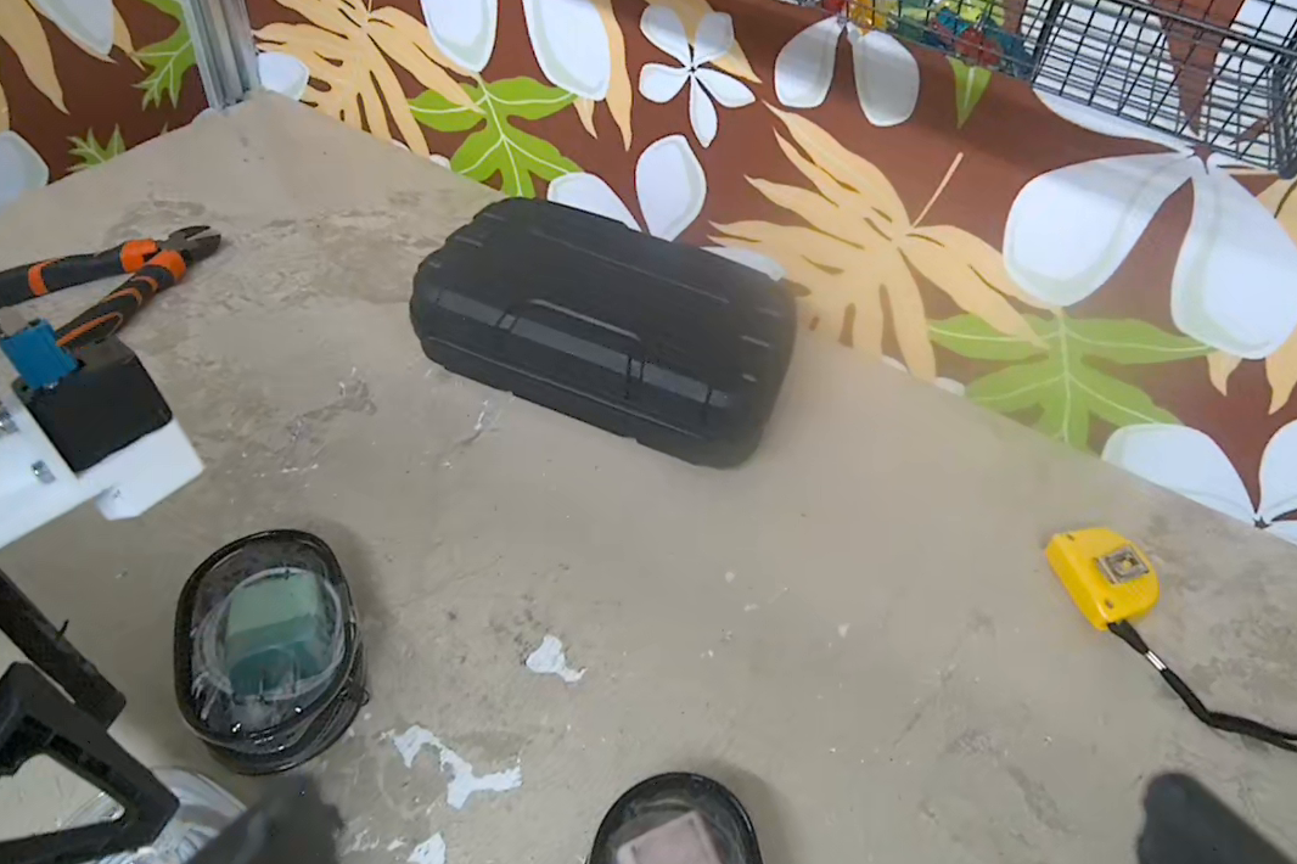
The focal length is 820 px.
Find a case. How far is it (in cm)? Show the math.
Position in the image: (585, 315)
Edge pixels: (430, 254), (779, 387)
Apparent span = sqrt((779 - 430)^2 + (387 - 254)^2) = 373 px
True span: about 24.6 cm
Depth = focal length * true span / apparent span = 820 * 24.6 / 373 = 54.1 cm
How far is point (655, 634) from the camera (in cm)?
45.2
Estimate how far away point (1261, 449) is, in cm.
56.8
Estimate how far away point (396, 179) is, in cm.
72.7
